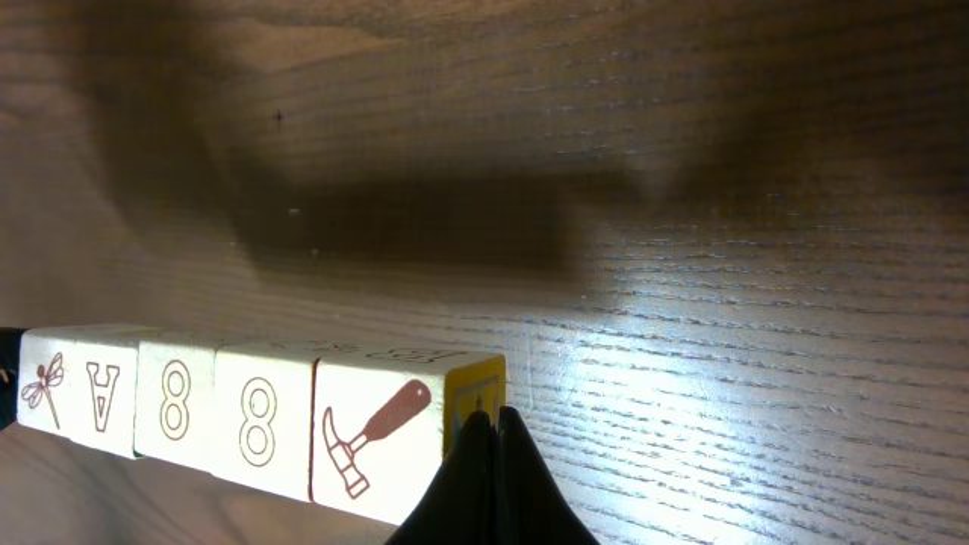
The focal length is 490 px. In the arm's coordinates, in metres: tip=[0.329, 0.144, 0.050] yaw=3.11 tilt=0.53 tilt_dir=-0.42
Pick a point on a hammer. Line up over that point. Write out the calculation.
Hammer: pixel (409, 401)
Where the gripper would land: (575, 347)
Offset right in the image ≈ -0.012 m
Offset up in the image ≈ 0.010 m (measured parallel to the ground, though from here the point appears below the landing spot)
Image right, in the arm's axes = (cos(yaw), sin(yaw)) = (cos(3.11), sin(3.11)) = (-1.000, 0.032)
Image up, in the arm's axes = (-sin(yaw), cos(yaw)) = (-0.032, -1.000)
Move = offset right · image right + offset up · image up = -0.012 · (-1.000, 0.032) + 0.010 · (-0.032, -1.000) = (0.012, -0.010) m
New position = tip + move = (0.329, 0.144) + (0.012, -0.010) = (0.341, 0.134) m
Length of the move = √(0.012² + (-0.010)²) = 0.016 m
Lined up to begin with (within 0.02 m)? 0.016 < 0.02, so yes
